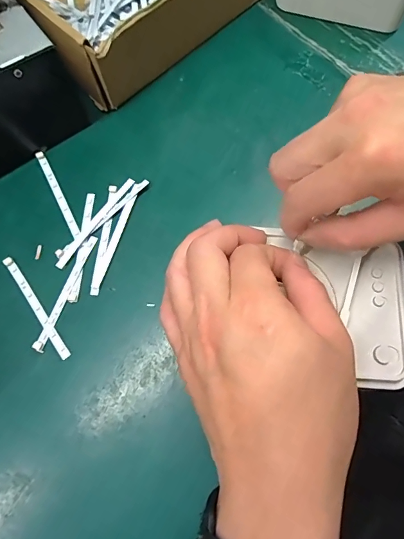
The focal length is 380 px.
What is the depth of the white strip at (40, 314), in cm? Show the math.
Endpoints: (6, 258), (67, 358)
Actual span ≈ 8.4 cm
Apparent span = sqrt((67 - 6)^2 + (358 - 258)^2) = 117 px
Distance from the camera = focal length * actual span / apparent span = 380 * 8.4 / 117 = 27.3 cm
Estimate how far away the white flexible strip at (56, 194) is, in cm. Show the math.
Endpoints: (38, 151), (77, 235)
Actual span ≈ 7.4 cm
Apparent span = sqrt((77 - 38)^2 + (235 - 151)^2) = 93 px
Distance from the camera = focal length * actual span / apparent span = 380 * 7.4 / 93 = 30.2 cm
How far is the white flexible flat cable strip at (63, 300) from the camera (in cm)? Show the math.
Endpoints: (93, 236), (35, 351)
Actual span ≈ 9.4 cm
Apparent span = sqrt((93 - 35)^2 + (351 - 236)^2) = 129 px
Distance from the camera = focal length * actual span / apparent span = 380 * 9.4 / 129 = 27.7 cm
